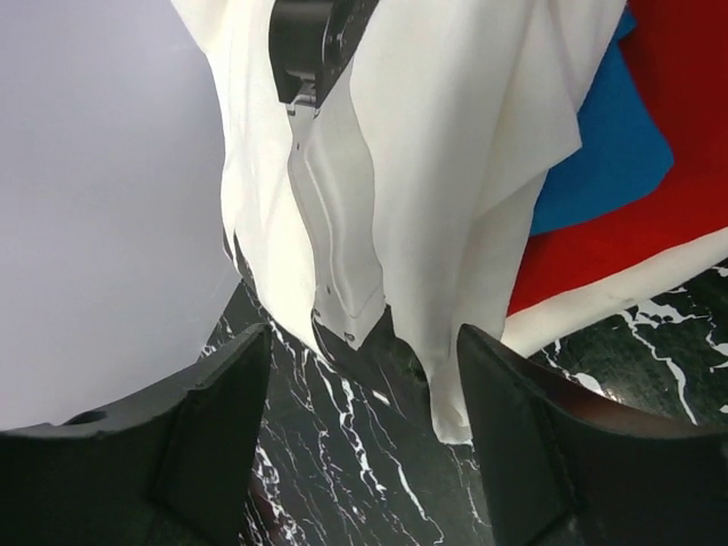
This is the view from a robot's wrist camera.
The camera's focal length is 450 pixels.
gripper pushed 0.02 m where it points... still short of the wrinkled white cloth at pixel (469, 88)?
yes
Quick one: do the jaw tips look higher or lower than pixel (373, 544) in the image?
higher
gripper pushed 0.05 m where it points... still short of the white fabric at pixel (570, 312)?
no
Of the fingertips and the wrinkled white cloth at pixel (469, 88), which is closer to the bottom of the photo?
the fingertips
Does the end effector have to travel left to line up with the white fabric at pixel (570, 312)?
no
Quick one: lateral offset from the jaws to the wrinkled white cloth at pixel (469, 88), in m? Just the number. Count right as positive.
+0.030
